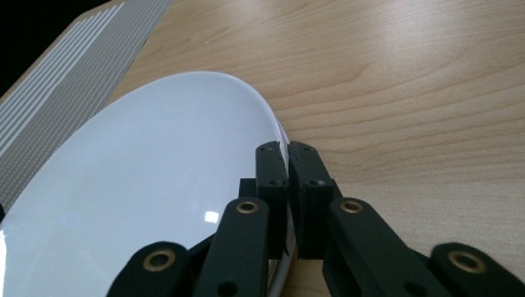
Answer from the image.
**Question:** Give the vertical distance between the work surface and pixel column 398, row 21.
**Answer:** It's 0mm up.

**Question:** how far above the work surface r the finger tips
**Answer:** The tips are 35mm up.

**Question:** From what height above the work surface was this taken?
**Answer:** The camera is at 126mm.

